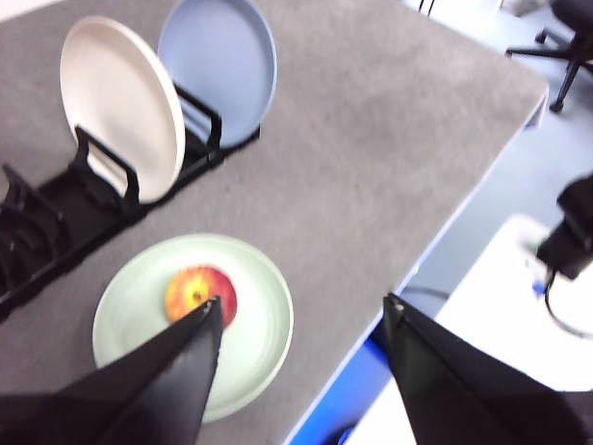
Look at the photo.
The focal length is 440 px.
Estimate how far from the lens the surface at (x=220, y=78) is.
roughly 59.8 centimetres

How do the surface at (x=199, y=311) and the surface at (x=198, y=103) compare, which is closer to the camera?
the surface at (x=199, y=311)

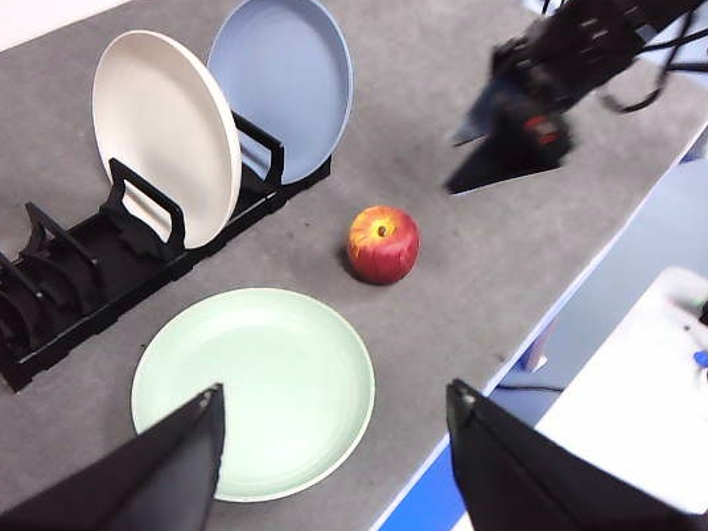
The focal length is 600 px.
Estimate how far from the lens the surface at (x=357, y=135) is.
roughly 76.4 centimetres

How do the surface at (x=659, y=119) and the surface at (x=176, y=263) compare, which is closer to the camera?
the surface at (x=176, y=263)

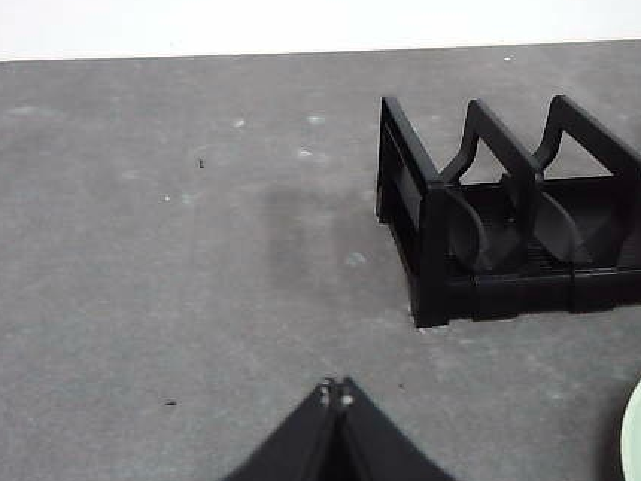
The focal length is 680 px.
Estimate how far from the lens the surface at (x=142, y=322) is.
roughly 33.7 centimetres

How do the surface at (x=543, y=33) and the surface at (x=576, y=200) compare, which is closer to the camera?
the surface at (x=576, y=200)

